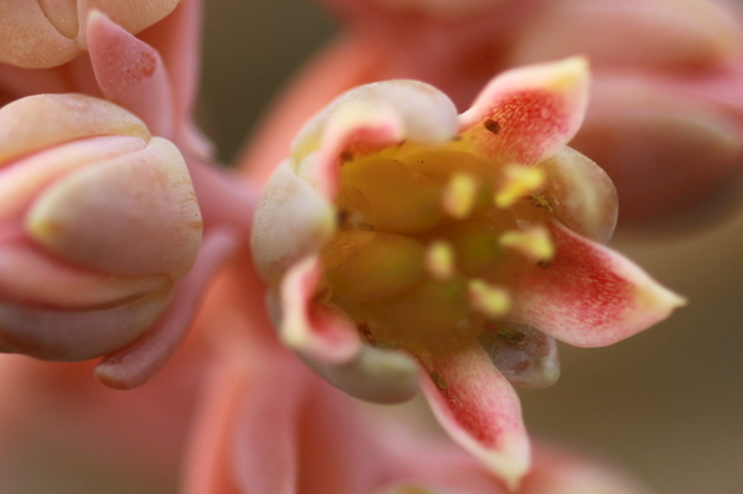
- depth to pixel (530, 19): 5.7 centimetres
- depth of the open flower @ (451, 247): 4.1 centimetres
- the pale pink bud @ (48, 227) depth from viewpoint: 3.8 centimetres
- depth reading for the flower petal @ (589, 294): 4.0 centimetres
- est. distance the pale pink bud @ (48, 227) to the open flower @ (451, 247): 1.1 centimetres
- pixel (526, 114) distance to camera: 4.0 centimetres
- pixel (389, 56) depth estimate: 5.9 centimetres
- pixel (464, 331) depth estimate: 4.1 centimetres
